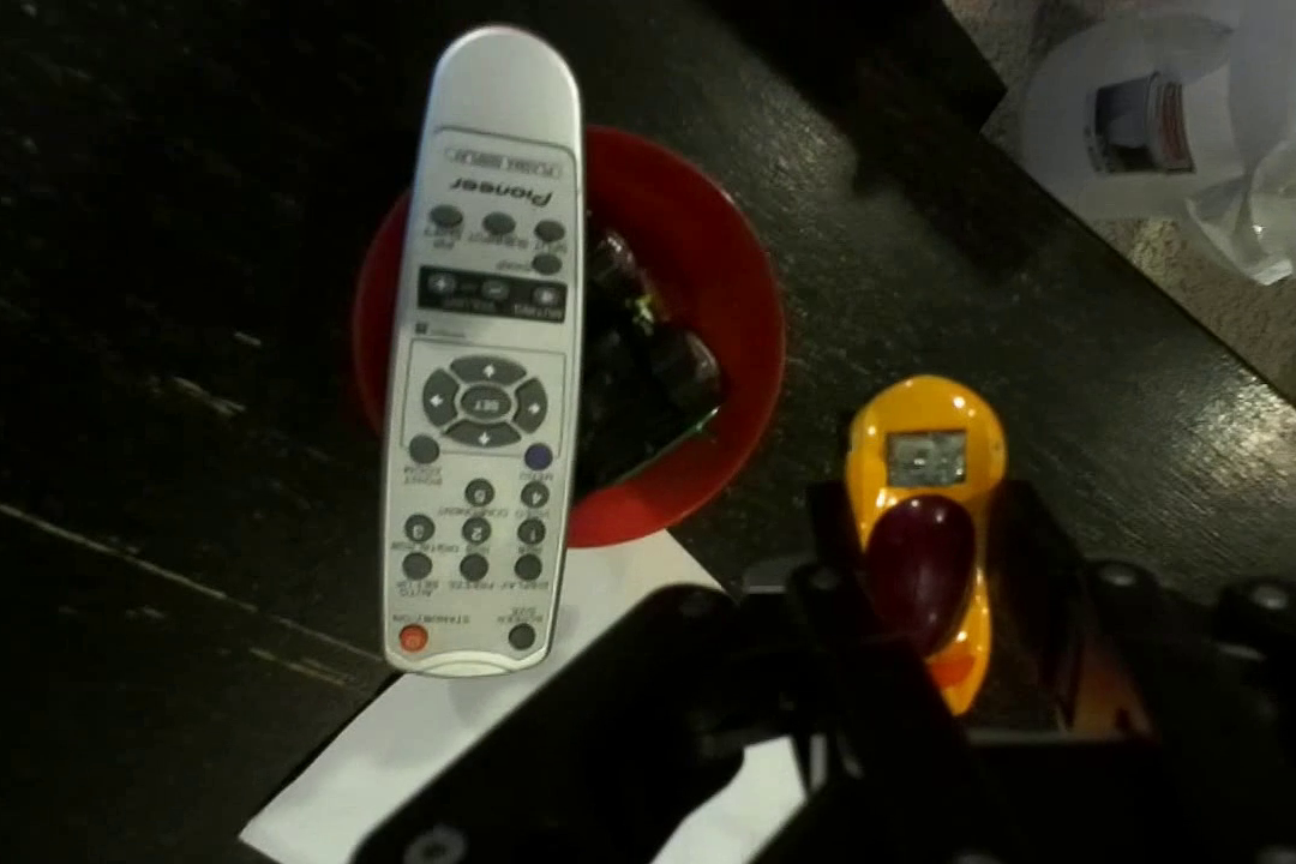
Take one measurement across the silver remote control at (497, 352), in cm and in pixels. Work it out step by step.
Real size ≈ 4.4 cm
Edge pixels: (393, 345), (578, 358)
Size in the image = √((578 - 393)² + (358 - 345)²) = 185 px
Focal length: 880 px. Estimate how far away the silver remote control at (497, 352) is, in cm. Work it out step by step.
Distance from the camera = focal length · real size / size in the image = 880 · 4.4 / 185 = 20.9 cm
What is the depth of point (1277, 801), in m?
0.075
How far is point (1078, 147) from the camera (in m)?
0.706
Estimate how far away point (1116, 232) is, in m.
0.852
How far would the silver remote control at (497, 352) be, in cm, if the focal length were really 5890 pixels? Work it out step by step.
Distance from the camera = focal length · real size / size in the image = 5890 · 4.4 / 185 = 140.1 cm
